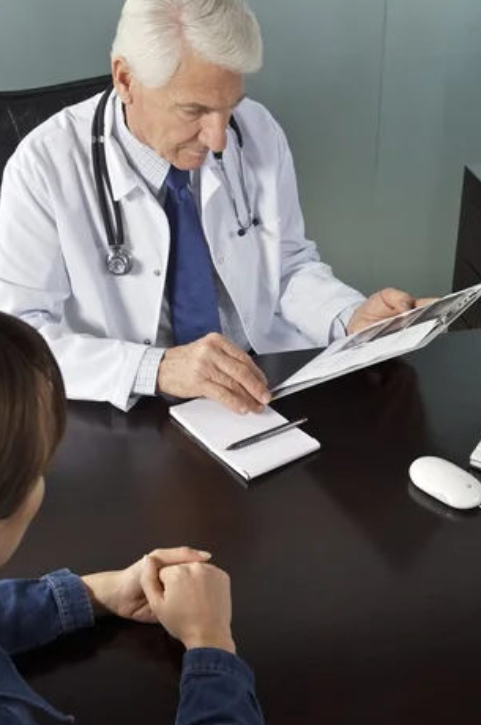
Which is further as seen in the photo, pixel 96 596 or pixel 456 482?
pixel 456 482

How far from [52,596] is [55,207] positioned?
0.76 metres

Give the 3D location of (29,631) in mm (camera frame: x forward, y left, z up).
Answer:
(958, 210, -267)

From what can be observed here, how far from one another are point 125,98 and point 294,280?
486 mm

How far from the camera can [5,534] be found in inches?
28.7

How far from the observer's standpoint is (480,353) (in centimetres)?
151

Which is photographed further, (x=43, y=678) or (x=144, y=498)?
(x=144, y=498)

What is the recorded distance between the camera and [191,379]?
136cm

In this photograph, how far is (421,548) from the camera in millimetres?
1105

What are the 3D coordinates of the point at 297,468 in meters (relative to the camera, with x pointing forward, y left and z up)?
(1.25, -0.07, -0.13)

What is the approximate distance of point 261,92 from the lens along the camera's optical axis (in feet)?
8.69

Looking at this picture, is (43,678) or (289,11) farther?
(289,11)

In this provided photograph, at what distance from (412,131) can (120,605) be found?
2.14 m

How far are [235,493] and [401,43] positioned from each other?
1.86 meters

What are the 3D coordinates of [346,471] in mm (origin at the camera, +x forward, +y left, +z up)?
(1241, -134, -138)

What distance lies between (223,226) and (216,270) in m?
0.08

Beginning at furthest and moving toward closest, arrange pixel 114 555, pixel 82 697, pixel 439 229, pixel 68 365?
pixel 439 229, pixel 68 365, pixel 114 555, pixel 82 697

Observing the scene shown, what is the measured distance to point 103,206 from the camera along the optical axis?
63.0 inches

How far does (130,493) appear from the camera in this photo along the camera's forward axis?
3.91 feet

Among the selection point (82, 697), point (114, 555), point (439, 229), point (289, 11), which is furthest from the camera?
point (439, 229)

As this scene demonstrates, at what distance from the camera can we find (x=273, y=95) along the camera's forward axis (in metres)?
2.66

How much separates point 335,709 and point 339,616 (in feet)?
0.39

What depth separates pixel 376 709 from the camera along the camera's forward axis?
904 millimetres
